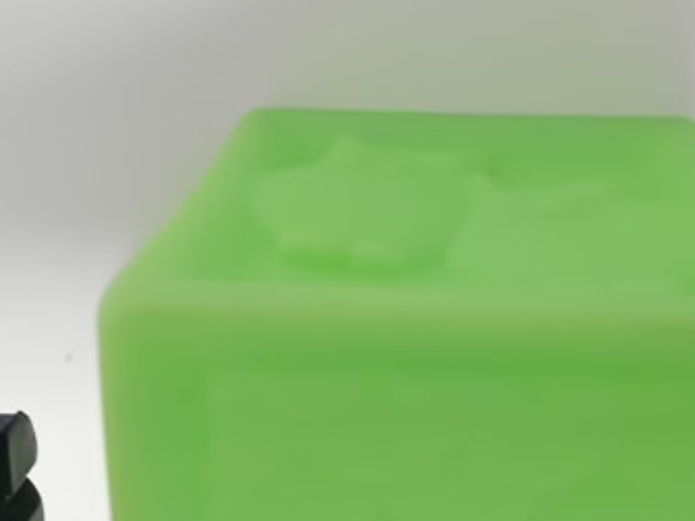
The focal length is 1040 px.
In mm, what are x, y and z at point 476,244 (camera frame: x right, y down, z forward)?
(11, -1, 89)

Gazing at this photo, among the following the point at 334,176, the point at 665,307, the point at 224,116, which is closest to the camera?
the point at 665,307

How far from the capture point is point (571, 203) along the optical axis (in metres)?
0.096

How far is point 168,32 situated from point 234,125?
1.3cm

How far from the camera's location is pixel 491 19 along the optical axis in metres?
0.118

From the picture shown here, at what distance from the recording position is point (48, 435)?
14.6 cm

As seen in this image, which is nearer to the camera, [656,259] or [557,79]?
[656,259]

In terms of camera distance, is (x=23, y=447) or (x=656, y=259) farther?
(x=23, y=447)

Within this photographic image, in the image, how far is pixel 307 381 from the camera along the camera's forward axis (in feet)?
0.264

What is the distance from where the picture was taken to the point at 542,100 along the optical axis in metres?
0.121

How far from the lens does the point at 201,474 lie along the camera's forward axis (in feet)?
0.276

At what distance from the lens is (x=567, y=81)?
0.120 metres

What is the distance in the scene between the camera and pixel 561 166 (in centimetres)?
10.6

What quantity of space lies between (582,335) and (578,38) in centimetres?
5.2

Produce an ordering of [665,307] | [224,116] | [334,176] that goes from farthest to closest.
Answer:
[224,116] > [334,176] > [665,307]

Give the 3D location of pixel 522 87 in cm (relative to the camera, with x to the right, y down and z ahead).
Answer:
(2.0, -2.0, 12.1)

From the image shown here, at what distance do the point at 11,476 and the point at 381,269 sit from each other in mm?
46

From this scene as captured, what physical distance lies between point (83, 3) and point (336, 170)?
0.040 metres

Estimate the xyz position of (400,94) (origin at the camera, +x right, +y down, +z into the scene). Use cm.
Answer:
(0.6, -2.0, 12.3)

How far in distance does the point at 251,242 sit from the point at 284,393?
0.050 feet

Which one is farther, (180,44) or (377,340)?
(180,44)

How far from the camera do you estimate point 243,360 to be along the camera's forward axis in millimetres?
80

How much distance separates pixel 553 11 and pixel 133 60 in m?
0.049
